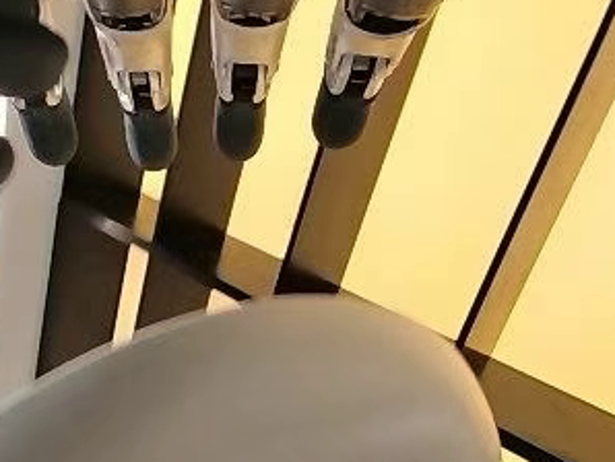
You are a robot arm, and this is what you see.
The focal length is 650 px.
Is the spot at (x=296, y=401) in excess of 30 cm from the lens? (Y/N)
N
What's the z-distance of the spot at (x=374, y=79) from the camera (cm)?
15.8 cm
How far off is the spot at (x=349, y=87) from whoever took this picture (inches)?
6.2 in
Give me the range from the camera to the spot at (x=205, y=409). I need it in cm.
13.2 cm
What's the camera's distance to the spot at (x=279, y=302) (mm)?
143 mm
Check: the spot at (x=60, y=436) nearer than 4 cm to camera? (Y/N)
N
